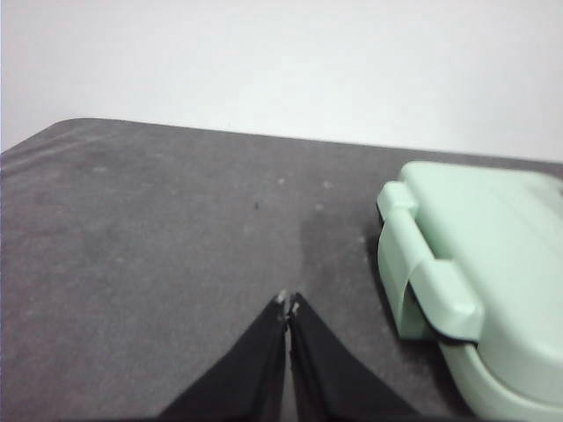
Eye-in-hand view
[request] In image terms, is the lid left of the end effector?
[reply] no
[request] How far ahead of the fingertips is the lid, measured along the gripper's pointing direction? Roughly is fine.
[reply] 149mm
